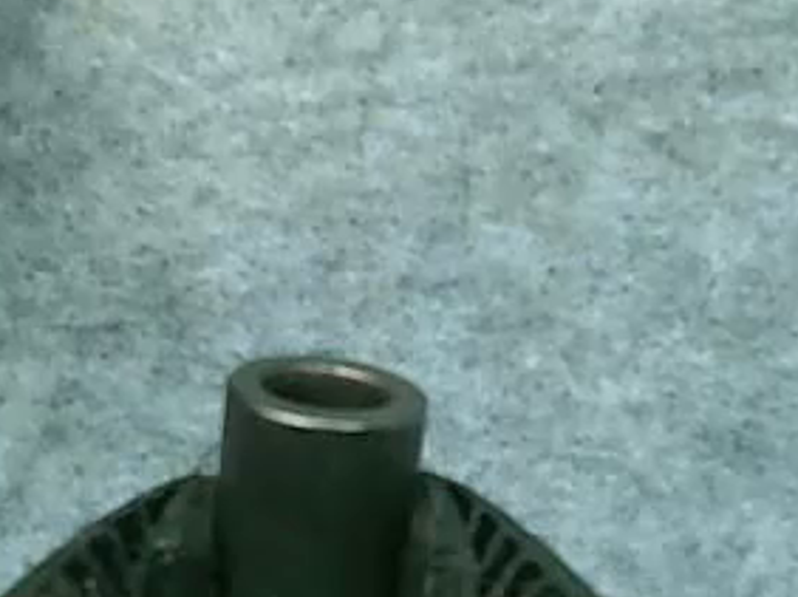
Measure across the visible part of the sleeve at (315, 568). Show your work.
Actual span ≈ 1.8 cm
Endpoints: (215, 557), (404, 578)
Span in pixels = √((404 - 215)² + (578 - 557)²) = 190 px
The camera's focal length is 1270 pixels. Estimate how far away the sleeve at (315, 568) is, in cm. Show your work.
Depth = focal length × actual span / span in pixels = 1270 × 1.8 / 190 = 12.0 cm
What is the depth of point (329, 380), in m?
0.126
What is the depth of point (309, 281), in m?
0.149
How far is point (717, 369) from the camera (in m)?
0.146
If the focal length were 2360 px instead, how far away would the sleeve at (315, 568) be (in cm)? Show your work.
Depth = focal length × actual span / span in pixels = 2360 × 1.8 / 190 = 22.4 cm
